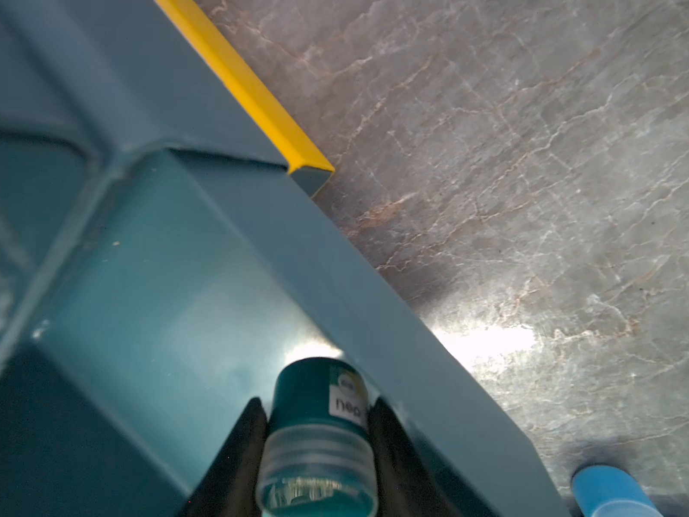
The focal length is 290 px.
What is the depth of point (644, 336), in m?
0.156
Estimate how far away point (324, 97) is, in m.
0.181
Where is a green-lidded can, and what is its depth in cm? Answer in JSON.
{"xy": [315, 480], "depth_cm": 5.9}
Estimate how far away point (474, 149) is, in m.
0.163
